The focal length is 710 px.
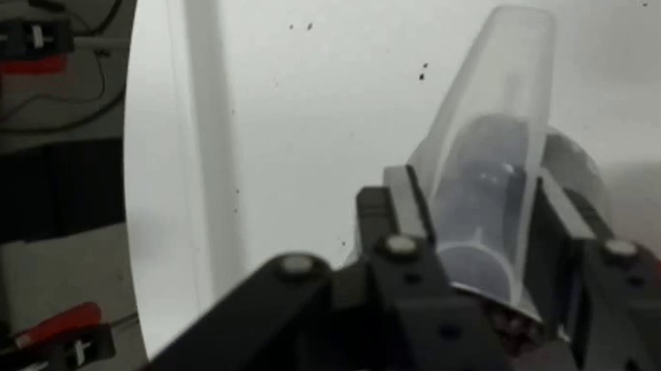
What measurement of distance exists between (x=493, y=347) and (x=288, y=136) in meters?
0.32

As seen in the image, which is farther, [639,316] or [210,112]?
[210,112]

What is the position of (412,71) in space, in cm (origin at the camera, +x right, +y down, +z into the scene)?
(4.4, -6.1, 37.5)

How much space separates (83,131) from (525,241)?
1.37m

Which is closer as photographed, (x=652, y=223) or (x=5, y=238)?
(x=652, y=223)

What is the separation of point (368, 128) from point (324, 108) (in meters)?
0.03

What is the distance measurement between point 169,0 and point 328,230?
161 mm

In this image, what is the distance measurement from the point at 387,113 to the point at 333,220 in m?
0.07

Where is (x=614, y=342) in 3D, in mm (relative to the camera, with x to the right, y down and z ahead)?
(46, 25, 116)

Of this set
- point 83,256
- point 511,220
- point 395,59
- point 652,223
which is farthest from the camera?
point 83,256

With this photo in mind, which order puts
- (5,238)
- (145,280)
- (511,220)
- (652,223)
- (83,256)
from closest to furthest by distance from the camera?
(511,220) → (652,223) → (145,280) → (5,238) → (83,256)

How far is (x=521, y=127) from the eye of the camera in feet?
0.55

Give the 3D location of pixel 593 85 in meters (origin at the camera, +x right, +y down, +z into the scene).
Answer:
(0.127, -0.048, 0.340)

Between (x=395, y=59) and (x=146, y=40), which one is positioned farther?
(x=146, y=40)

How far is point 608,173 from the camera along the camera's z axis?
1.127ft

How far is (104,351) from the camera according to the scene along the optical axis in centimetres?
46.6

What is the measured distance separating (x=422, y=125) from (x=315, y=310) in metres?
0.27

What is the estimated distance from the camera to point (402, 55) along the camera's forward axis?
37.5 cm

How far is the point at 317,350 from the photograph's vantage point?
4.64 inches

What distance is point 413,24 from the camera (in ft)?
1.22

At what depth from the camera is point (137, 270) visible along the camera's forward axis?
473 millimetres

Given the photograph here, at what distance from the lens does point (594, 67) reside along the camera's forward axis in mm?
339

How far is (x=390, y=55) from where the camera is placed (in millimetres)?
378
